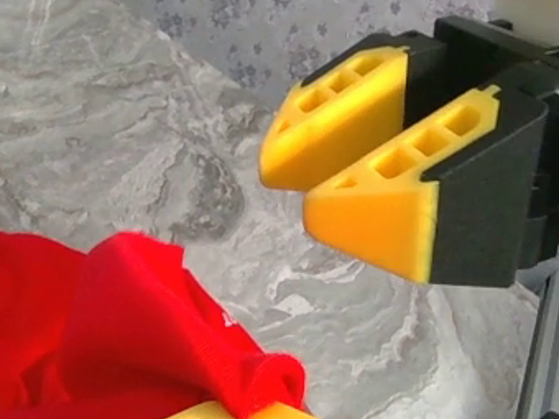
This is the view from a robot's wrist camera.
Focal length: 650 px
<question>Distance from camera: which is greater, the spot at [281, 10] or the spot at [221, 373]?</question>
<answer>The spot at [281, 10]</answer>
<question>the camera and the spot at [543, 229] less than 40 cm apart?</question>
<answer>Yes</answer>
<question>What's the range from the camera to the spot at [372, 45] (centimetres)?</question>
<answer>23.5 cm</answer>
